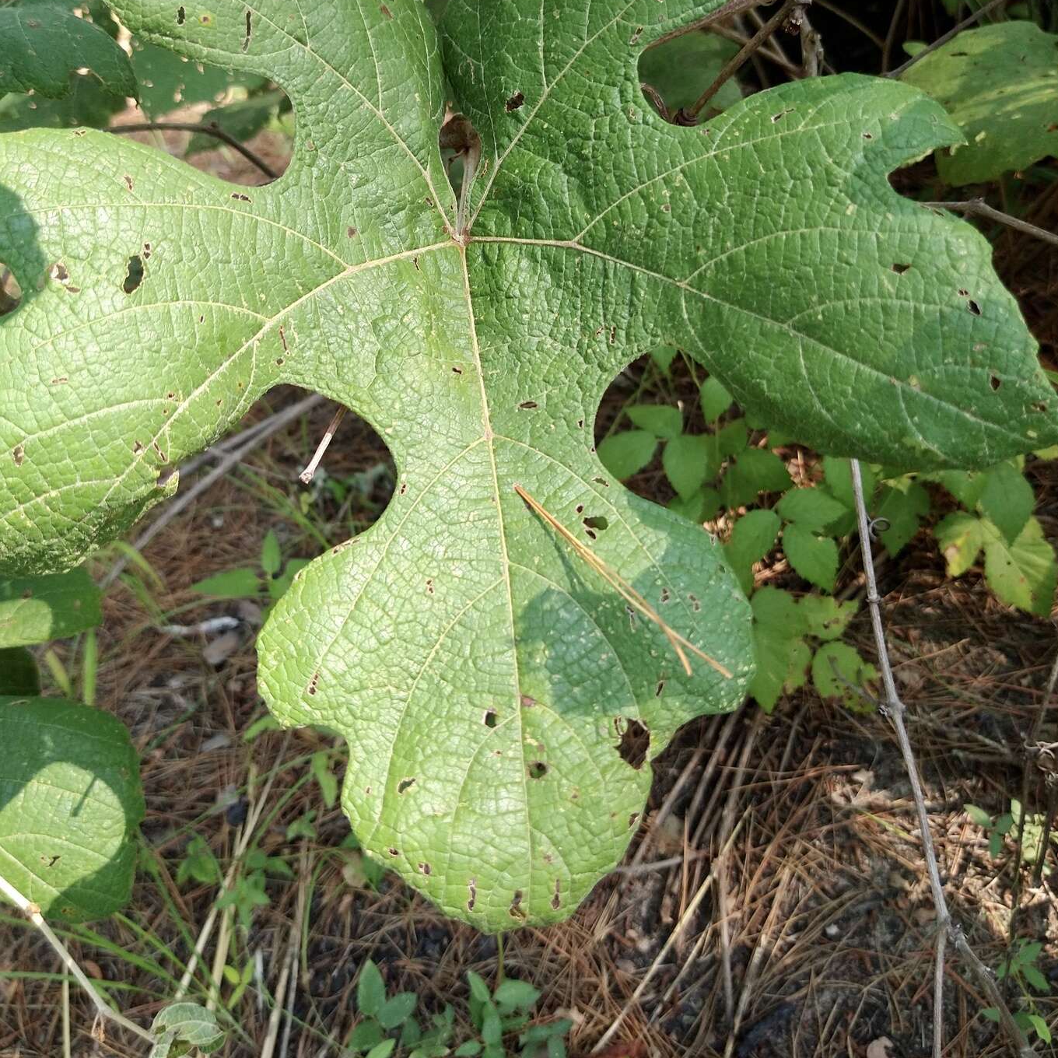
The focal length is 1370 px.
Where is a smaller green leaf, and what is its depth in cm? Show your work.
Position in the image: (1021, 568)
Edges: (988, 523), (1042, 614)
Span in pixels = √((1042 − 988)² + (614 − 523)²) = 106 px
Real span ≈ 2.8 cm
Depth = focal length × real span ÷ span in pixels = 1370 × 2.8 ÷ 106 = 36.2 cm
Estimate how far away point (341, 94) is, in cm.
24.6
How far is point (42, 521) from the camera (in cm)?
21.3
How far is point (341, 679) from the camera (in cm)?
22.3
